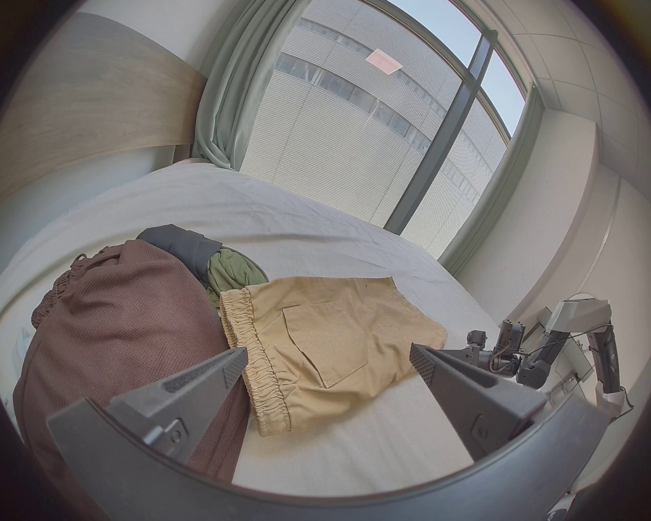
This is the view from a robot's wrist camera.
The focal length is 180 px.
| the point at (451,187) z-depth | 134.1 centimeters |
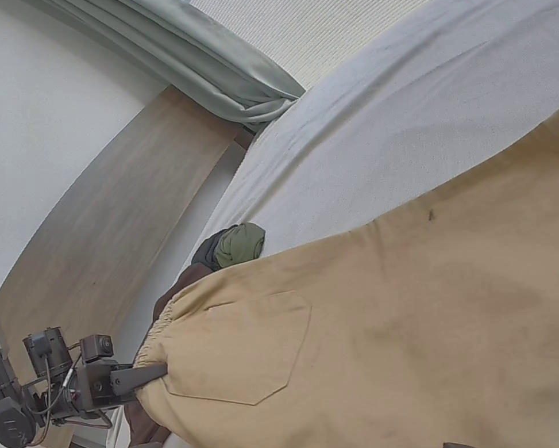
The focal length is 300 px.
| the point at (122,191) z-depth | 103.4 centimeters |
